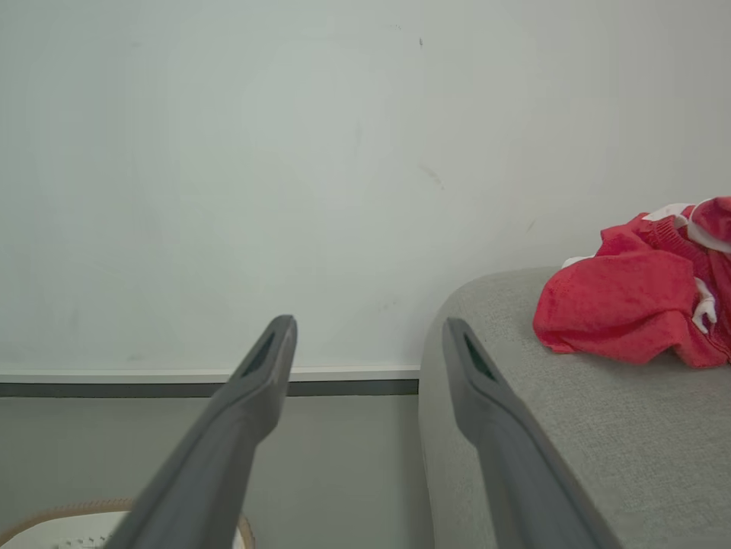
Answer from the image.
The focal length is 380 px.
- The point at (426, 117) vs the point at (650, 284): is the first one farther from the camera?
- yes
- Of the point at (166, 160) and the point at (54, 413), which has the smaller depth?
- the point at (166, 160)
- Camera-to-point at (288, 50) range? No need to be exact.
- 19 inches
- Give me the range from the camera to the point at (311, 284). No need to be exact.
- 25 inches
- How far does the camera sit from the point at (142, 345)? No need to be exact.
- 27 inches
